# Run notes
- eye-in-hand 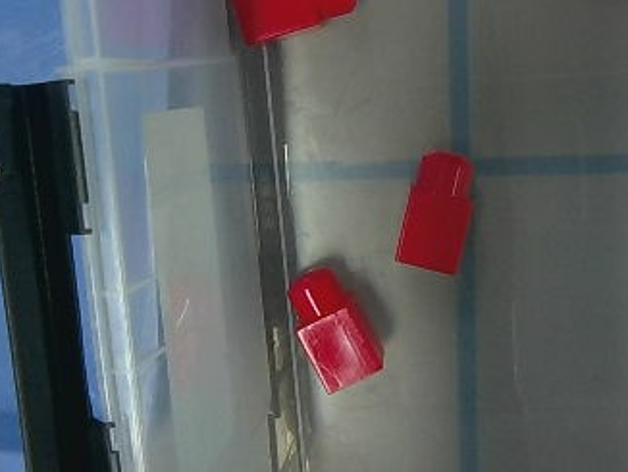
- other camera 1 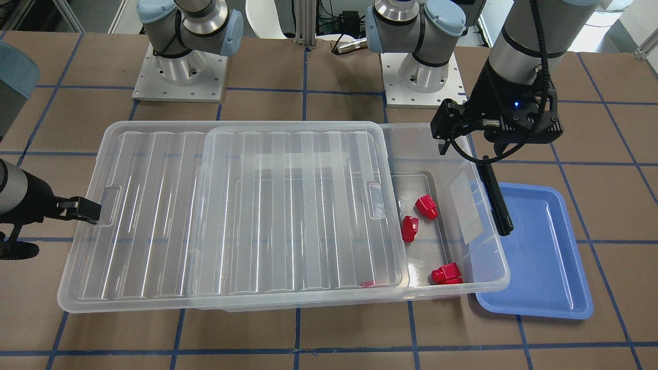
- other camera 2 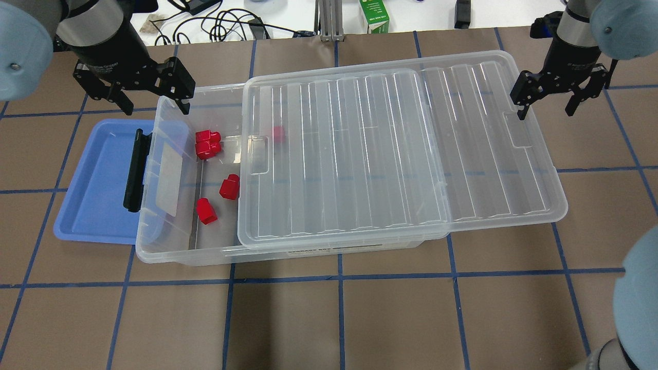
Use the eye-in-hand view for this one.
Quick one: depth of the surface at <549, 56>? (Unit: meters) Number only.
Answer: 0.447
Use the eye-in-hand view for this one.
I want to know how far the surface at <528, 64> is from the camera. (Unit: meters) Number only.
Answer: 0.449
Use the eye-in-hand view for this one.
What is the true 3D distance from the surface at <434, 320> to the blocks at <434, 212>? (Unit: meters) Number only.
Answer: 0.074
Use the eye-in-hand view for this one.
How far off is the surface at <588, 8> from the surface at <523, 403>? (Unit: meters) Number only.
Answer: 0.210
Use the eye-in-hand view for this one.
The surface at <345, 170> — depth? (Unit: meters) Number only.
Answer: 0.466
